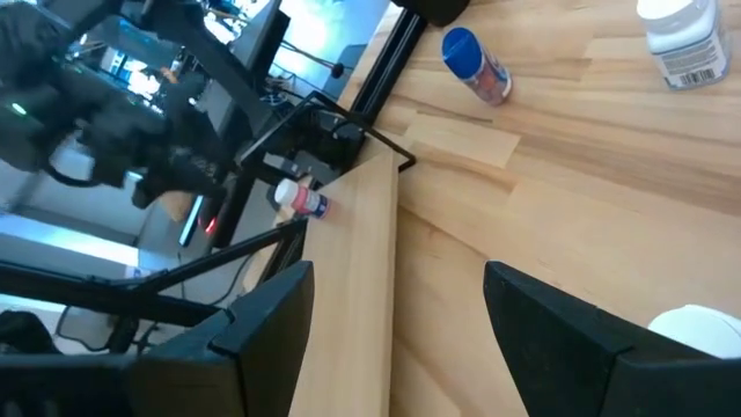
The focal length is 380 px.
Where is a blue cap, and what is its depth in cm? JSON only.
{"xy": [461, 48], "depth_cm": 40.6}
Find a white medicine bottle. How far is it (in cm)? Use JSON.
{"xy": [688, 39], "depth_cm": 26.7}
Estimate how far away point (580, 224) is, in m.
0.332
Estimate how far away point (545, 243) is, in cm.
35.0
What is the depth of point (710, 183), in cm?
27.2
